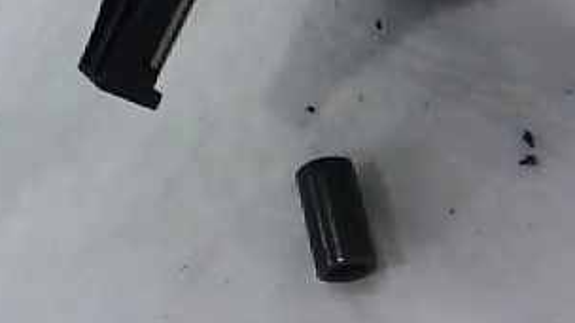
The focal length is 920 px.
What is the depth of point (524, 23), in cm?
27.2
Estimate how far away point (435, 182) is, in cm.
26.7
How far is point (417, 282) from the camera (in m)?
0.259
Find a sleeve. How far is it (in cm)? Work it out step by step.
Pixel: (333, 220)
Edges: (323, 157), (349, 280)
Size in pixels = sqrt((349 - 323)^2 + (280 - 157)^2) = 126 px
Real size ≈ 3.8 cm
Distance from the camera = focal length * real size / size in pixels = 920 * 3.8 / 126 = 27.7 cm
